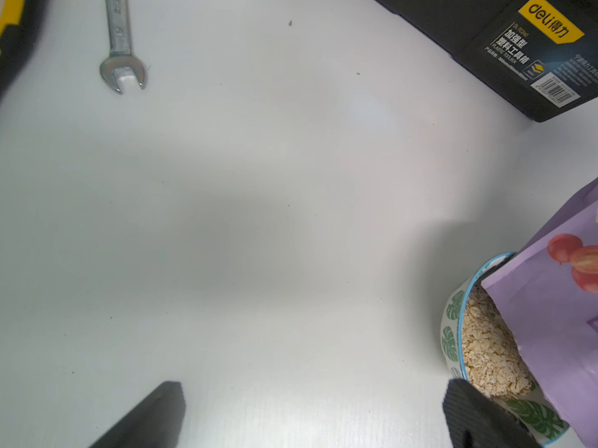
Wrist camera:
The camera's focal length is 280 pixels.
(1) Would shoving the pliers located at [24, 14] rightward bring it closer to the middle of the picture?
Solution: yes
(2) For an observer opposite the camera and looking at it, does the pliers located at [24, 14] appear to the left of the steel wrench located at [121, 60]?
Solution: no
(3) If a tool sits on the left side of the steel wrench located at [121, 60] in the camera's view and pushes it sideways, will the steel wrench located at [121, 60] move away from the gripper?
Solution: no
